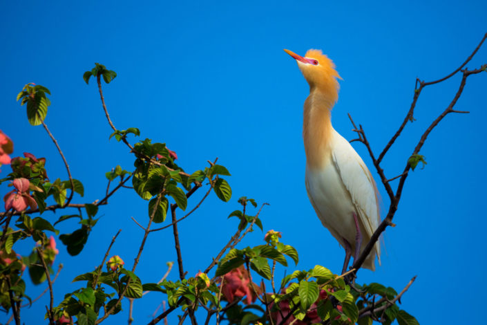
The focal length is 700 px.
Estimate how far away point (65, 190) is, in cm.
111.8
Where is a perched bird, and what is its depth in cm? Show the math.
Location: (336, 166)
Opposite edges: (307, 52), (363, 265)
Apparent size = sqrt((363 - 307)**2 + (265 - 52)**2) = 220 px
Actual size ~ 50.5 cm
Depth = focal length * actual size / apparent size = 700 * 50.5 / 220 = 160.7 cm
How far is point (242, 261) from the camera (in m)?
1.058
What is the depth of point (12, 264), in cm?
107.1
